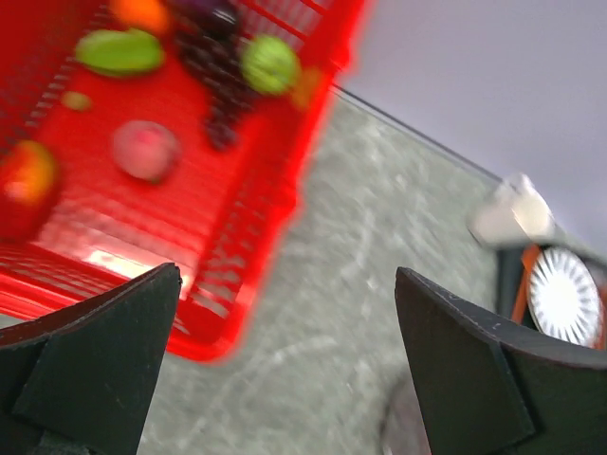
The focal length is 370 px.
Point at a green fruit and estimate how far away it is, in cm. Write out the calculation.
Location: (270, 63)
Endpoints: (250, 85), (288, 46)
Size in pixels = sqrt((288 - 250)^2 + (85 - 46)^2) = 54 px
Actual size ≈ 7.1 cm
Distance = focal length * actual size / size in pixels = 370 * 7.1 / 54 = 48.6 cm
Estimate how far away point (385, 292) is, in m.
0.609
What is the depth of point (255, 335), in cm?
52.0
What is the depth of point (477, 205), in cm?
71.9
